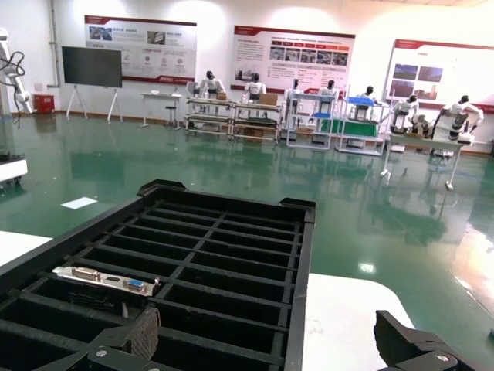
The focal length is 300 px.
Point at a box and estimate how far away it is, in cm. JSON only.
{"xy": [43, 100], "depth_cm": 622.1}
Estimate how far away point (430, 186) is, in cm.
424.0
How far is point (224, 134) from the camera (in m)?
6.156
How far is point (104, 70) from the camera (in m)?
6.111
